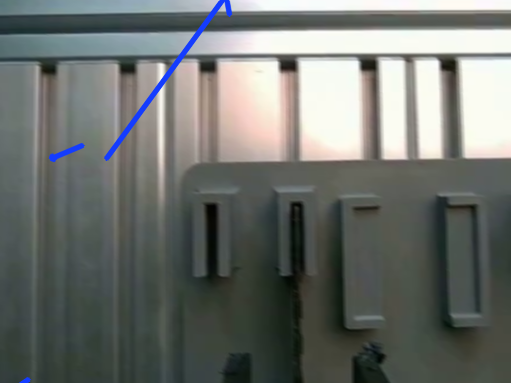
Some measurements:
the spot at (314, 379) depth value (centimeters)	22
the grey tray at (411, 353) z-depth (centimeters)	22
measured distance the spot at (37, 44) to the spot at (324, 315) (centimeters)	19
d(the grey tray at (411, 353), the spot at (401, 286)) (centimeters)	3
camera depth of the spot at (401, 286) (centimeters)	22
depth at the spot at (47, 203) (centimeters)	23
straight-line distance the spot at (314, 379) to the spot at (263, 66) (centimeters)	15
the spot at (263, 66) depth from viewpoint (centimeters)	22
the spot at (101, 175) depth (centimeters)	23
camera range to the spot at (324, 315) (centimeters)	22
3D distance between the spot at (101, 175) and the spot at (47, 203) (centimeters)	3
